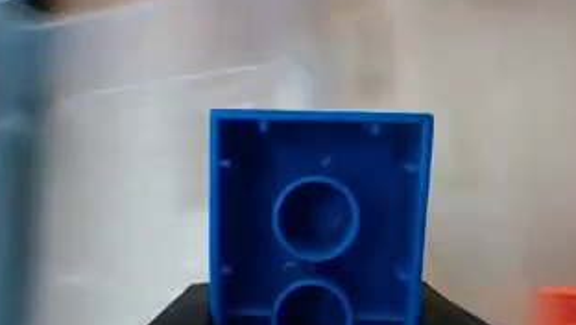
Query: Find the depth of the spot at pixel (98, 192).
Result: 241 mm
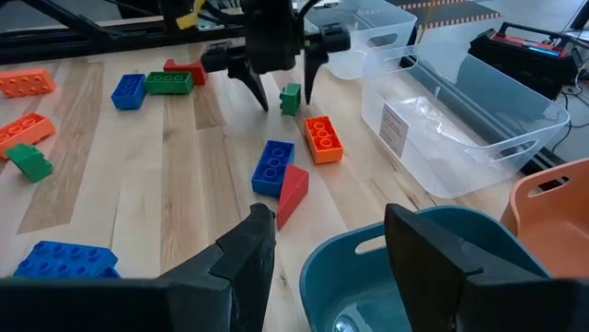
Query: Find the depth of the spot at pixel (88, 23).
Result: 527 mm
